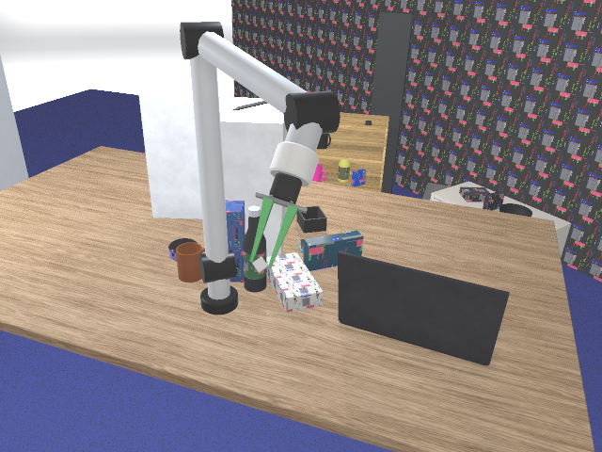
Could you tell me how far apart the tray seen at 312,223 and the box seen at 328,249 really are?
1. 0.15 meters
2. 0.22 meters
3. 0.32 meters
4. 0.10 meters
2.
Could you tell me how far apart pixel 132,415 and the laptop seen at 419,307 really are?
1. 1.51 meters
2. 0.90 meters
1.
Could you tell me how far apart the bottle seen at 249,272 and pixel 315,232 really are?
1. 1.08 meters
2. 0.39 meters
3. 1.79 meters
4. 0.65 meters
2.
